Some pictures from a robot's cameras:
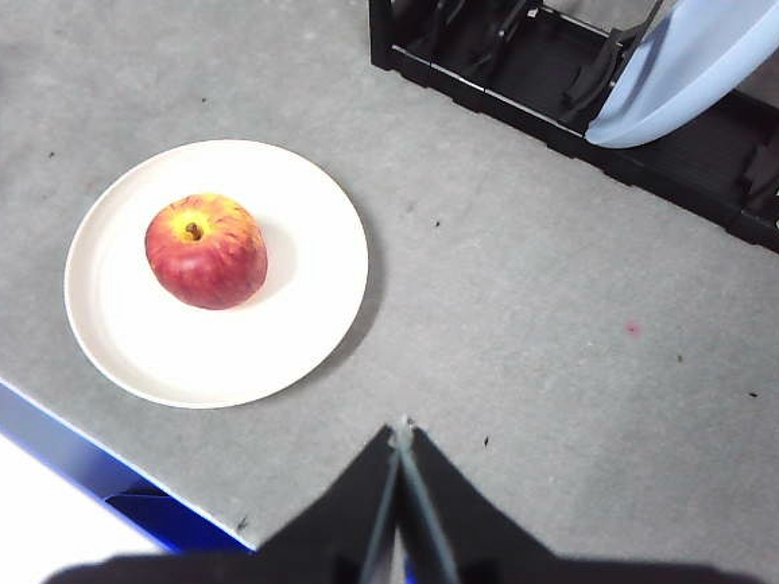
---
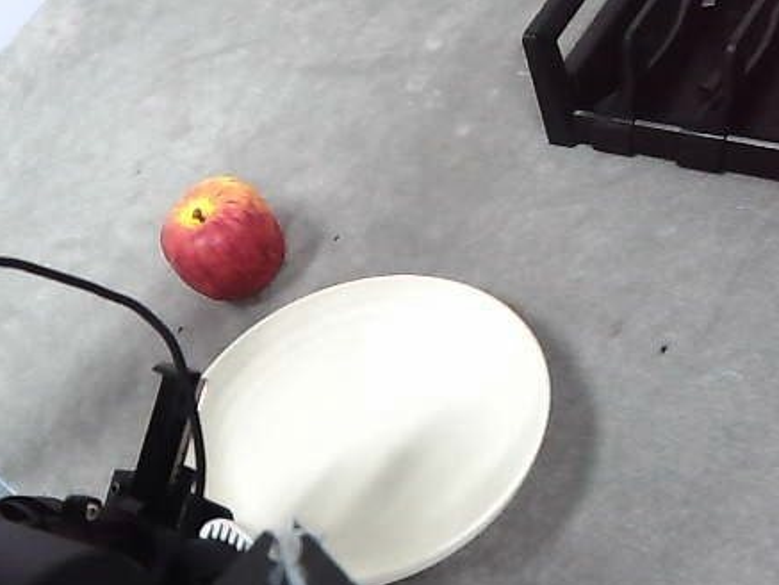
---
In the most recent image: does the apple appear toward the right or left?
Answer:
left
